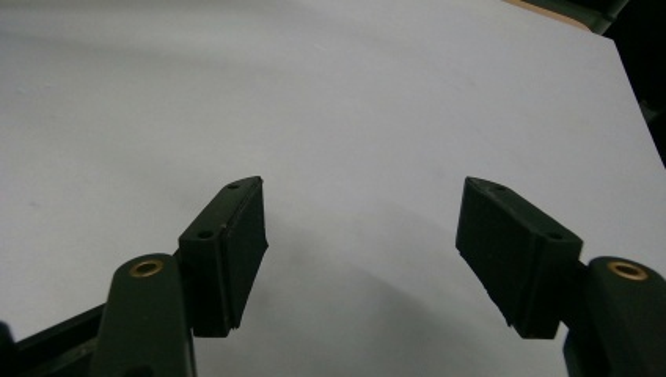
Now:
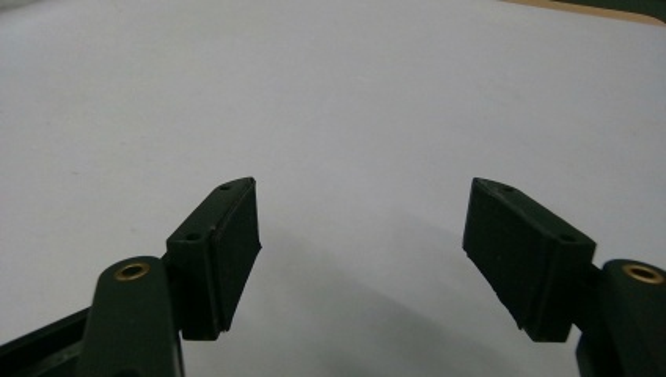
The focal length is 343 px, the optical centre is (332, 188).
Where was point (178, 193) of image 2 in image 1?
[95, 161]
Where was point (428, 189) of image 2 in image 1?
[385, 173]
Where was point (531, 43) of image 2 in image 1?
[484, 33]
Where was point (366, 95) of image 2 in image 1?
[323, 66]
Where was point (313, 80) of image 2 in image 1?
[264, 43]
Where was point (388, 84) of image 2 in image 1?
[346, 57]
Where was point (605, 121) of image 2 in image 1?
[546, 118]
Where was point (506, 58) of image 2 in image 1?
[461, 46]
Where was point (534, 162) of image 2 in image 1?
[486, 153]
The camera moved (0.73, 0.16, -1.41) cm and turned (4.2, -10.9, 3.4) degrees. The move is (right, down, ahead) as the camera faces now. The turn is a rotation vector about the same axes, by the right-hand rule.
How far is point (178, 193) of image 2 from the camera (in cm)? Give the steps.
Same point in image 1: (95, 161)
Lens distortion: small
With the camera's turn undone = (95, 161) rotated by (-4.2, 10.9, -3.4) degrees = (181, 199)
Shift in y = 199 − 193 = 6 px, too small to triangulate
Depth ≈ 15.6 cm
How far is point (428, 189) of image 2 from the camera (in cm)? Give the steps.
Same point in image 1: (385, 173)
Lens distortion: small
With the camera's turn undone = (385, 173) rotated by (-4.2, 10.9, -3.4) degrees = (454, 193)
Shift in x = 454 − 428 = 26 px
Pixels from centre = 454 − 332 = 122 px
Depth = (focal length × move right − pixels from centre × move ahead) / shift = (343 × 0.73 − 122 × (-1.41)) / 26 = (250.39 − (-172.02)) / 26 = 422.41 / 26 = 16.2 cm
